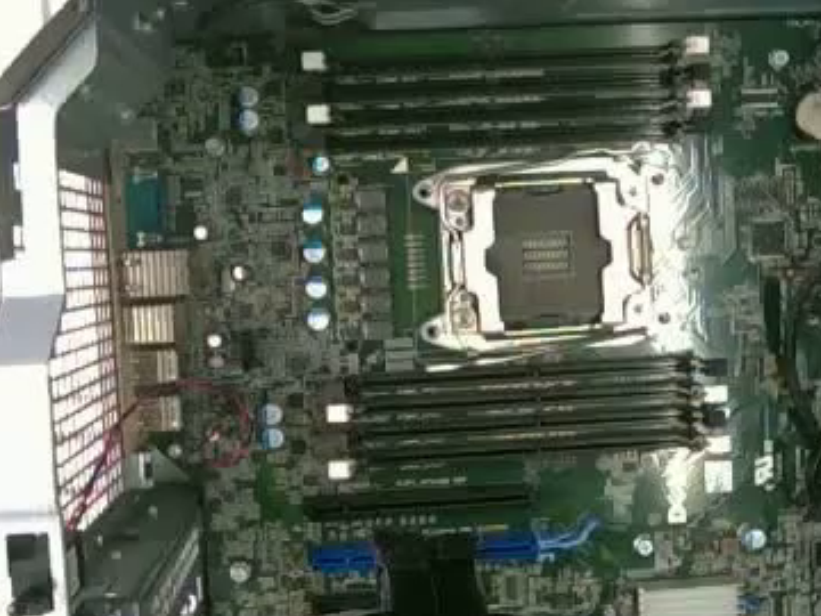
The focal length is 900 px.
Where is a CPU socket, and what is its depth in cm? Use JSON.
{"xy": [543, 240], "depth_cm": 36.0}
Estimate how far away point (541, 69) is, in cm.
35.7
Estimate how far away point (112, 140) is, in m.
0.30
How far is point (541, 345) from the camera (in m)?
0.36
